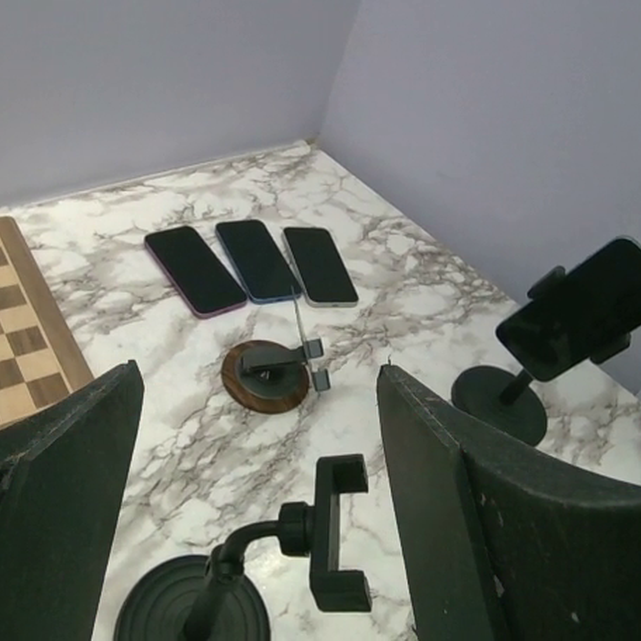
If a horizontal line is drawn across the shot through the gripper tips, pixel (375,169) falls above it.
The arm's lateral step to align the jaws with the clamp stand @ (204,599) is 1.6 inches left.
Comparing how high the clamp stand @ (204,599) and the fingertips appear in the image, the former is lower.
